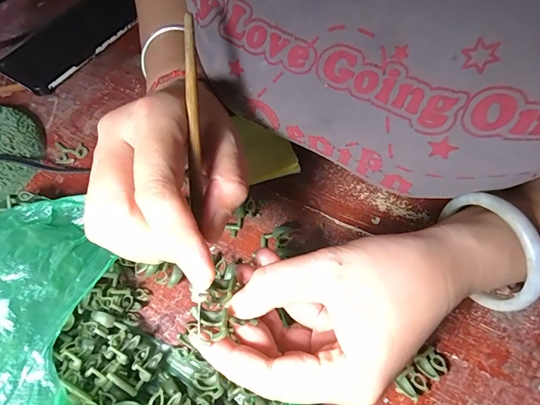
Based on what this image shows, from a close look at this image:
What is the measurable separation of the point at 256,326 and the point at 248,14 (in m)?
0.172

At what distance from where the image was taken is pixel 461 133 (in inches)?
6.84

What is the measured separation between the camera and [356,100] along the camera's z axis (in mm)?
195

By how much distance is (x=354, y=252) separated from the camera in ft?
0.551

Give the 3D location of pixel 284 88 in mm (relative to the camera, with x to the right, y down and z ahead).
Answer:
(8, -67, 211)

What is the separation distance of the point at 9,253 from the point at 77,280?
0.040 meters

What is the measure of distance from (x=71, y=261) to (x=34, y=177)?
0.150 meters

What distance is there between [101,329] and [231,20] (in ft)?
0.702

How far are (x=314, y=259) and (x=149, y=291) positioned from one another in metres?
0.159

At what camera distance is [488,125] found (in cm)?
16.7

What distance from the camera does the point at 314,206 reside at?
298mm

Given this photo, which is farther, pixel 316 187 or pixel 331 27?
pixel 316 187

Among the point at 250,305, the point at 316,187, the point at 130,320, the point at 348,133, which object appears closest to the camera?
the point at 250,305

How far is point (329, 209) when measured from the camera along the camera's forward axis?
297 millimetres

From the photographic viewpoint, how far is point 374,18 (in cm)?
17.4

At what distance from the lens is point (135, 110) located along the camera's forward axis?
16.7 centimetres

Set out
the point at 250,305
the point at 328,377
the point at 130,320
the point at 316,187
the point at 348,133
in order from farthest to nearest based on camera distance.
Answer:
the point at 316,187, the point at 130,320, the point at 348,133, the point at 250,305, the point at 328,377

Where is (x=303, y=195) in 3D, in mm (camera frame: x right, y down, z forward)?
(29, -6, 303)

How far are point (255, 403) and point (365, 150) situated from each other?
160 mm

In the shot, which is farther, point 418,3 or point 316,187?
point 316,187

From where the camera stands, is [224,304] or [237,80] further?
[237,80]

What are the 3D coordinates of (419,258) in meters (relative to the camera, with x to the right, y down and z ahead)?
(0.069, 0.026, 0.166)

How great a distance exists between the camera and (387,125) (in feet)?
0.623
